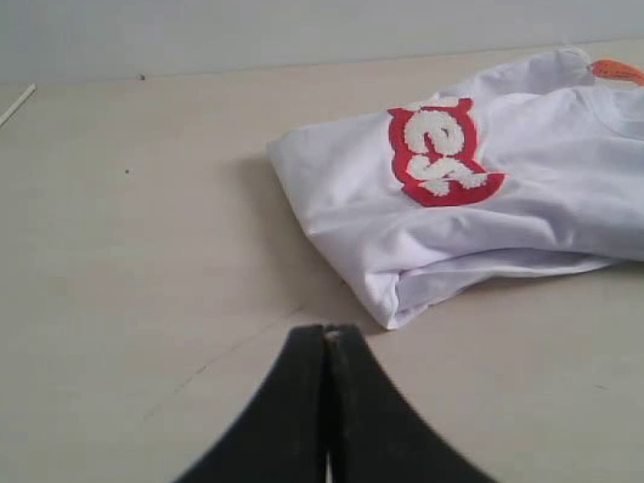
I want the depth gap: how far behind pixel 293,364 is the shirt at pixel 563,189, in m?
Just about 0.285 m.
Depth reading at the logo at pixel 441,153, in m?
Roughly 0.452 m.
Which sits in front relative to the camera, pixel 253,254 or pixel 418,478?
Looks like pixel 418,478.
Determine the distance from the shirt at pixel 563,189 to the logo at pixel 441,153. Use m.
That's roughly 0.099 m.
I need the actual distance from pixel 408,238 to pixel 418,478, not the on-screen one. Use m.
0.296 m or so.
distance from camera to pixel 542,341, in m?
0.334 m.
